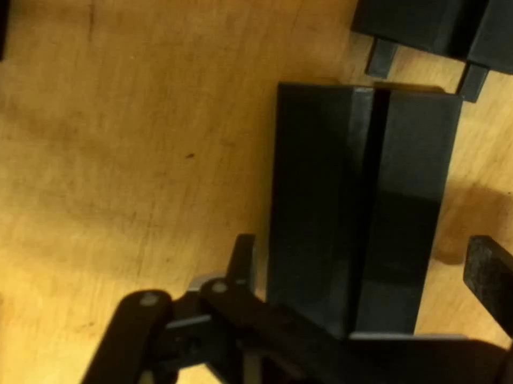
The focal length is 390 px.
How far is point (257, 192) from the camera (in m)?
0.157
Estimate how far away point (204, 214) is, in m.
0.160
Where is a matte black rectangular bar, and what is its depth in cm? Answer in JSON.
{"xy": [423, 116], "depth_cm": 13.6}
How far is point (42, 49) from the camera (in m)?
0.137
